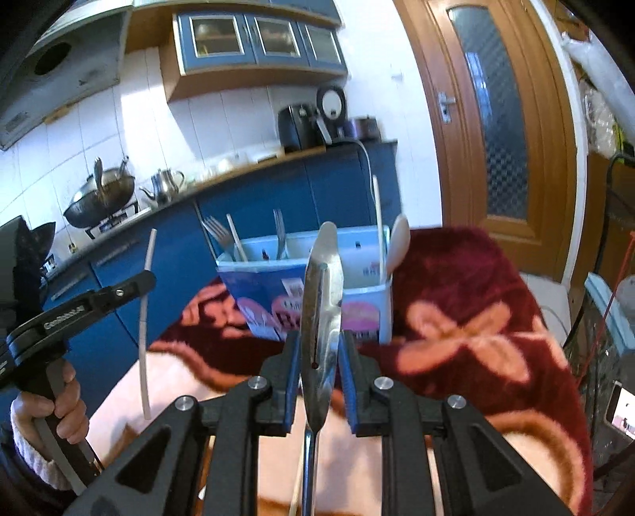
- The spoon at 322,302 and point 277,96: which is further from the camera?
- point 277,96
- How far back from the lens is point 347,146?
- 103.9 cm
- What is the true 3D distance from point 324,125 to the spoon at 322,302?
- 121.1 cm
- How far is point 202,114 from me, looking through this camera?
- 97.3 cm
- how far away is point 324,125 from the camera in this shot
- 106.0 cm
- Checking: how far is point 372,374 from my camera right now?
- 8.5 cm
